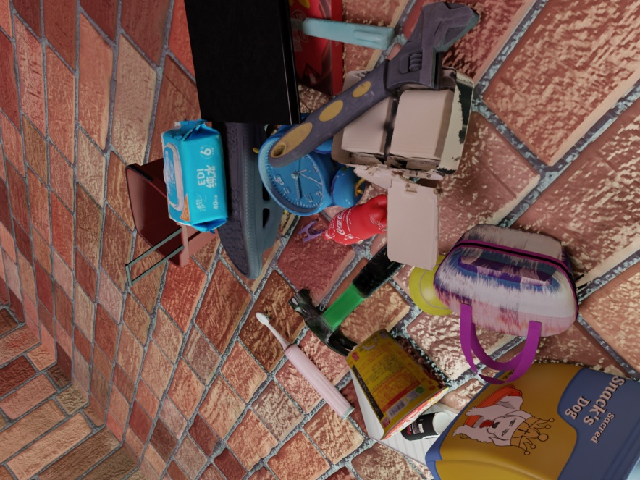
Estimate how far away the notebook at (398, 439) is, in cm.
95.1
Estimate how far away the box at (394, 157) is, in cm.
65.3
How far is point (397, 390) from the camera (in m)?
0.806
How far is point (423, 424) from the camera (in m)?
0.873
